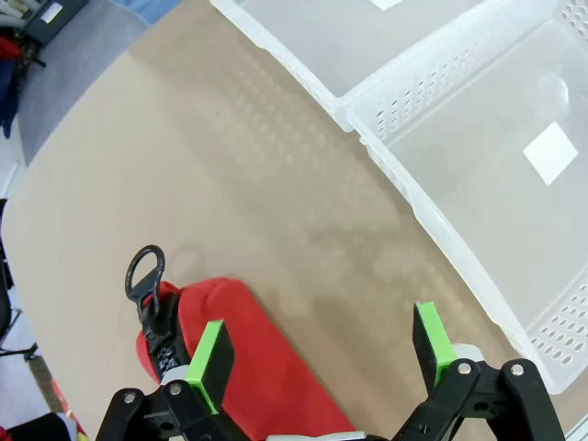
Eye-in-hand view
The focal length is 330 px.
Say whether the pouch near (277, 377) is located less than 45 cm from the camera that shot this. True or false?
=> True
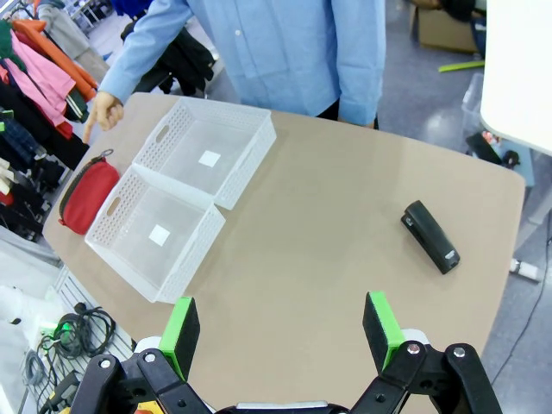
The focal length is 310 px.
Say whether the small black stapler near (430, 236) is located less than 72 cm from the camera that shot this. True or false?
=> True
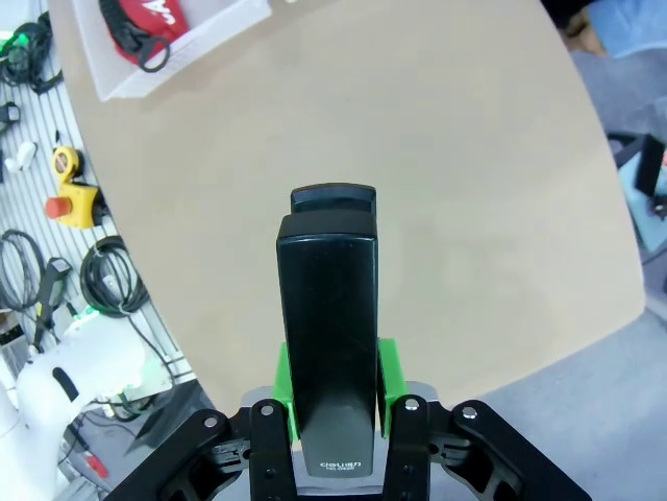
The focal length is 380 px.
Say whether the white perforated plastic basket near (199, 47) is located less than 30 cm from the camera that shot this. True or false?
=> False
